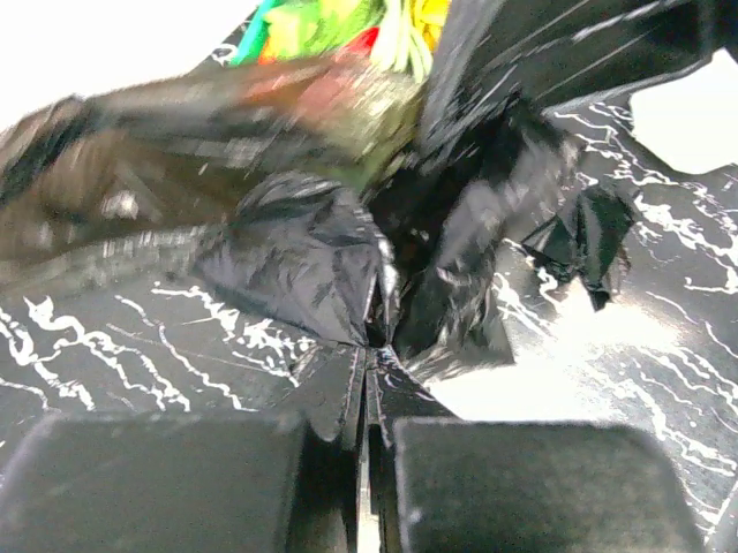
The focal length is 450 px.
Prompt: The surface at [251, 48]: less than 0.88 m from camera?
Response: yes

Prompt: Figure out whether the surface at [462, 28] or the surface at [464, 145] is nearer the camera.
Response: the surface at [462, 28]

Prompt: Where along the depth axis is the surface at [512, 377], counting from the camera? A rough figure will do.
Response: roughly 0.42 m

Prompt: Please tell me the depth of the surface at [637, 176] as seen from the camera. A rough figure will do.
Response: roughly 0.47 m

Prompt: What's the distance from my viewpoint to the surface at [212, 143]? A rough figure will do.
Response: roughly 0.14 m

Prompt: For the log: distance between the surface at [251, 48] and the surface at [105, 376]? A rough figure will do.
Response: roughly 0.36 m

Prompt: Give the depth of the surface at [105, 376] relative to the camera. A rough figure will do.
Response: roughly 0.44 m

